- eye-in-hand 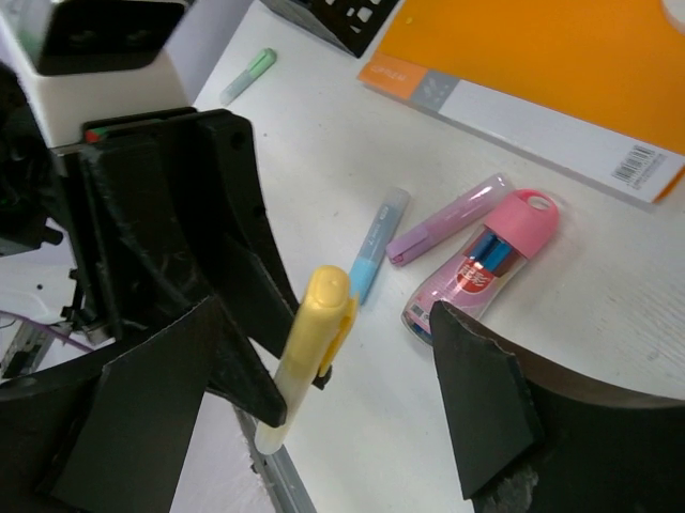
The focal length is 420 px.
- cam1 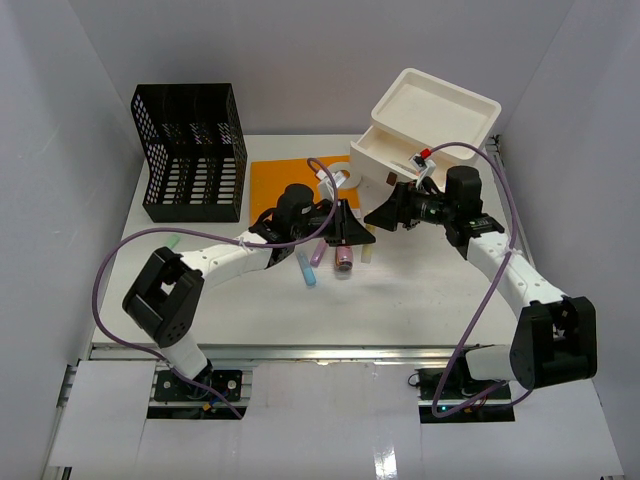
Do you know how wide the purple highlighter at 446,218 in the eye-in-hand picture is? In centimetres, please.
roughly 2.3 centimeters
